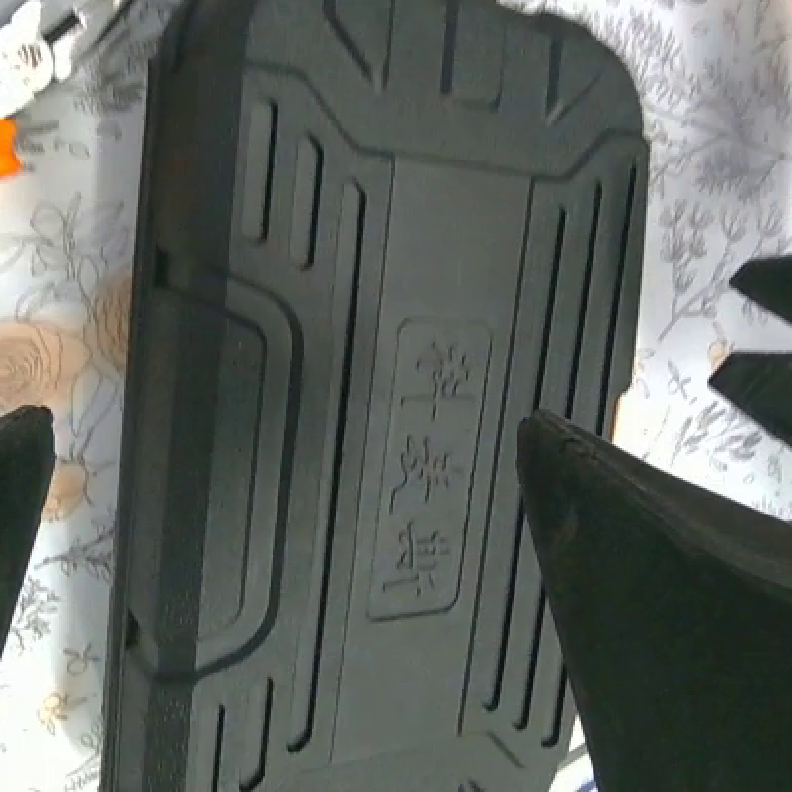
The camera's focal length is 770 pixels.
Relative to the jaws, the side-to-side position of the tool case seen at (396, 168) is 1.0 inches to the right.
